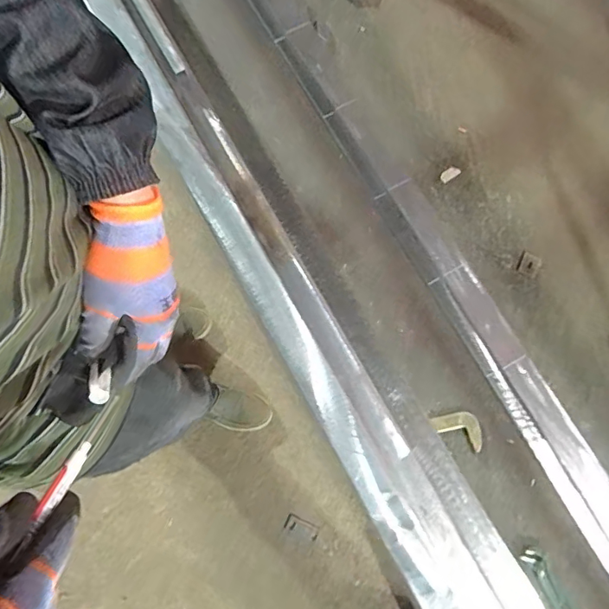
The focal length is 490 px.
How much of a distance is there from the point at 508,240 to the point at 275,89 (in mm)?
793

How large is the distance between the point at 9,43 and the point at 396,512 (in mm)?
491

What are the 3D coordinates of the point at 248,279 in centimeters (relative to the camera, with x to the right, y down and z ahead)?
(-5.9, -2.6, 51.2)

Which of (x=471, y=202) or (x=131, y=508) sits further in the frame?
(x=471, y=202)

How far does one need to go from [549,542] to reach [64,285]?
1299 mm

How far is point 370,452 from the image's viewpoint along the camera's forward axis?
0.492 metres

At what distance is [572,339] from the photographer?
133.1 cm

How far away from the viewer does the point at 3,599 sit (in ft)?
0.861

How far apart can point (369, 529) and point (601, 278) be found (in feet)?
2.973

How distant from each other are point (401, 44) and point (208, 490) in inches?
54.43

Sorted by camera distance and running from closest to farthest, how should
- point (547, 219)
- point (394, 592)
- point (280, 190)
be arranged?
point (280, 190) → point (394, 592) → point (547, 219)

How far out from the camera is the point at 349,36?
1475mm

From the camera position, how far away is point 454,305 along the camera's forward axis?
0.629 meters

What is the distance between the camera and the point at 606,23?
1405mm

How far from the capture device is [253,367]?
4.257ft

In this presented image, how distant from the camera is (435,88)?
4.759ft

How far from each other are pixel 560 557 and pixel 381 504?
998mm

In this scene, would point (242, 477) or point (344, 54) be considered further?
point (344, 54)

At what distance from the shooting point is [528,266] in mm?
1352

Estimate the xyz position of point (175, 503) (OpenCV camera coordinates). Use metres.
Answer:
(-0.327, 0.504, 1.236)

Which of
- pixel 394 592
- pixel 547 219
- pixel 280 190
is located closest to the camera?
pixel 280 190

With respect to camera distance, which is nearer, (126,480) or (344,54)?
(126,480)

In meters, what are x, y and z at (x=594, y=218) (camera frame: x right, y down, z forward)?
(0.799, -0.237, 1.345)
